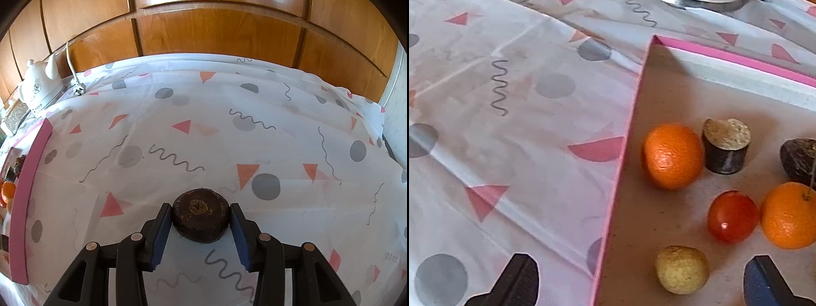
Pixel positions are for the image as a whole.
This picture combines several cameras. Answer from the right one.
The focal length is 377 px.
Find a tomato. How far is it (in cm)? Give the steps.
Position in the image: (733, 216)
Opposite edges: (717, 241), (745, 195)
Apparent span = √((745 - 717)² + (241 - 195)²) = 54 px
Actual span ≈ 3.0 cm
Depth = focal length × actual span / apparent span = 377 × 3.0 / 54 = 20.9 cm
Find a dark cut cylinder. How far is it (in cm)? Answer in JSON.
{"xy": [726, 145], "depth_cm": 23.2}
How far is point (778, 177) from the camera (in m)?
0.26
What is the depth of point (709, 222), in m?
0.20
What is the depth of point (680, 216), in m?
0.22
